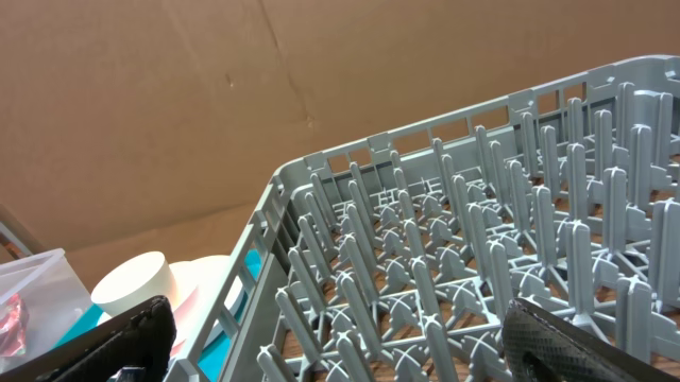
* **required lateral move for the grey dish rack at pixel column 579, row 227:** Right
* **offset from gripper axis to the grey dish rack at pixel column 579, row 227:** Right 15.3 centimeters and down 4.1 centimeters
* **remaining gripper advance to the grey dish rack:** 11.7 centimeters
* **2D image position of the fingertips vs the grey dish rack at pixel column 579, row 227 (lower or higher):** Lower
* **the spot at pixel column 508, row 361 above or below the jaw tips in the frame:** Below
